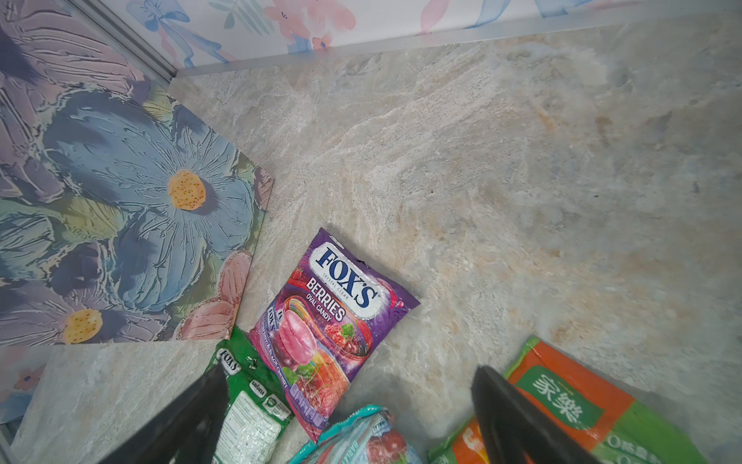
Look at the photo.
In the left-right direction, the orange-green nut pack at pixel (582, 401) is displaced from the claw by 16.7 cm to the right.
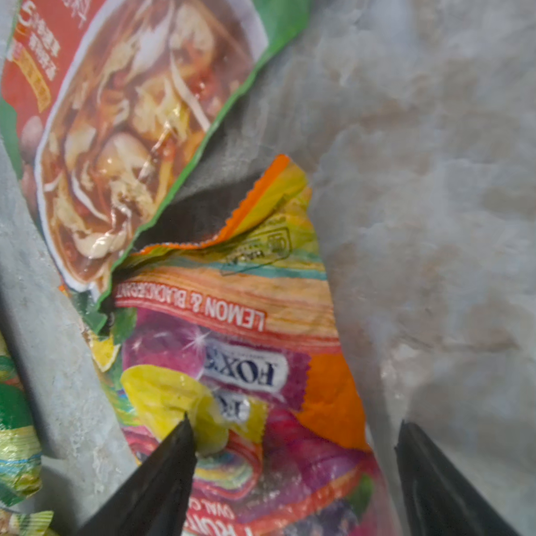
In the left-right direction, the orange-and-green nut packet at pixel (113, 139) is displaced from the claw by 5.6 cm to the left.
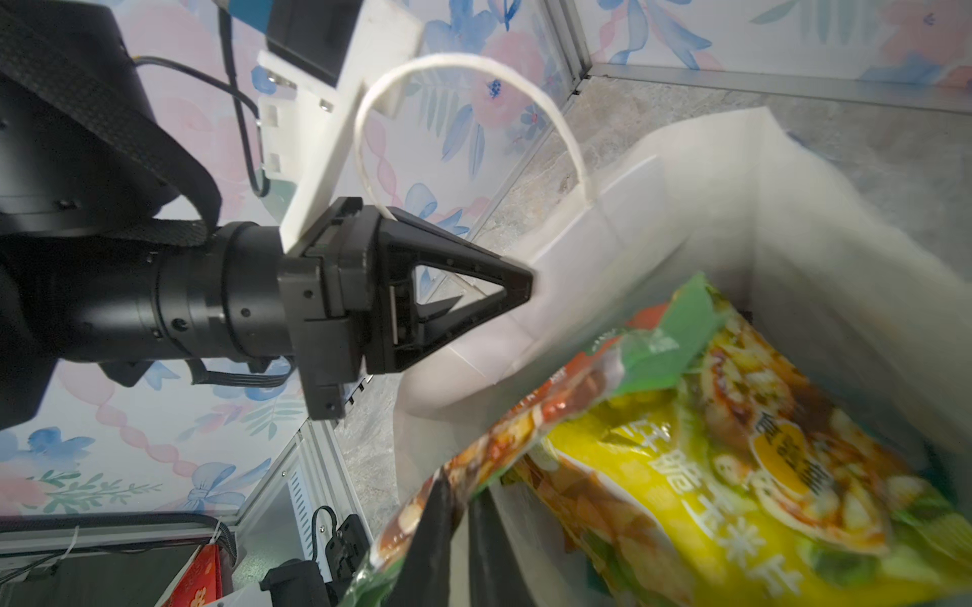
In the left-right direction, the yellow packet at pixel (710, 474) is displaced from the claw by 10.0 cm to the right.
